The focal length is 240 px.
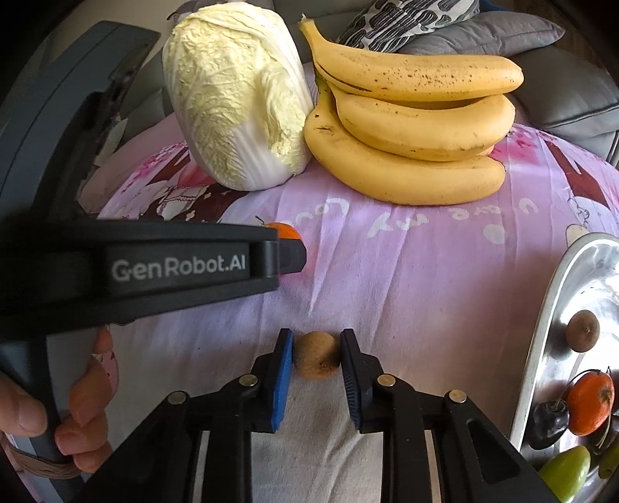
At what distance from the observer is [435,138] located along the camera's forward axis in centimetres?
12.1

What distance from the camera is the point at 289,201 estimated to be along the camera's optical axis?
0.186m

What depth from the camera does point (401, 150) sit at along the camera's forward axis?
136 millimetres

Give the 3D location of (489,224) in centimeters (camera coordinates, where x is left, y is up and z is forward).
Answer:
(-12.4, 3.4, 13.2)

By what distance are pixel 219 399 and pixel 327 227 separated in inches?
5.09

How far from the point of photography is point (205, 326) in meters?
0.153

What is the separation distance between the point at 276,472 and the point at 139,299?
11.7 centimetres

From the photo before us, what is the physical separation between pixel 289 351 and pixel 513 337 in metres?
0.124

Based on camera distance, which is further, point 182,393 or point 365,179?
point 365,179

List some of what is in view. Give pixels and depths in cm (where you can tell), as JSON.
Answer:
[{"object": "steel tray", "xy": [557, 294]}, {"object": "kiwi", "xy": [316, 358], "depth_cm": 10.6}, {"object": "tangerine", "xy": [284, 228], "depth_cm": 14.4}, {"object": "dark fruit", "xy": [549, 420]}]

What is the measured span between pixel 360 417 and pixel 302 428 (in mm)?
53

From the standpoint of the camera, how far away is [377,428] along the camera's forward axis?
0.068 metres

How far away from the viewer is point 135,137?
1.029m

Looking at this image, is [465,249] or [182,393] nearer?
[182,393]

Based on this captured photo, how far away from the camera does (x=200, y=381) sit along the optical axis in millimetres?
132

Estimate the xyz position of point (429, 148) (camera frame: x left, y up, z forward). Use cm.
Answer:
(-7.5, 8.1, 12.6)

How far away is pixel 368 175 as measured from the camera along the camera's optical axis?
155mm
